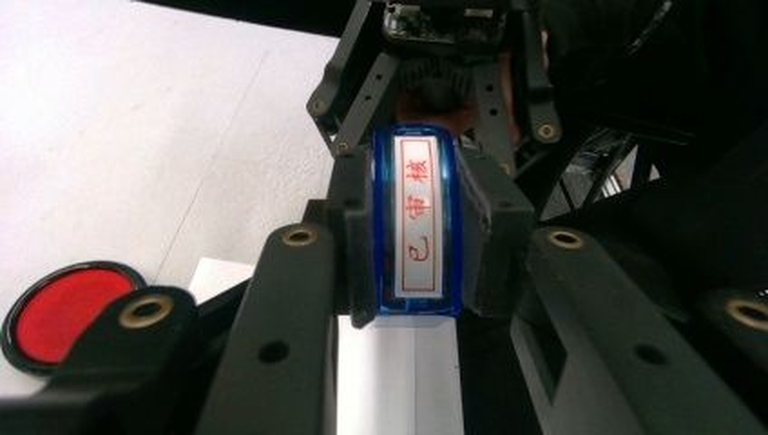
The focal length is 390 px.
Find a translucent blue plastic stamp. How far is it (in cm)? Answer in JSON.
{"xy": [417, 220], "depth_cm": 8.8}
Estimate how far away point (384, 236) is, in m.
0.09
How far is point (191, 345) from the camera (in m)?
0.06
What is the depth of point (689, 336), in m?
0.07
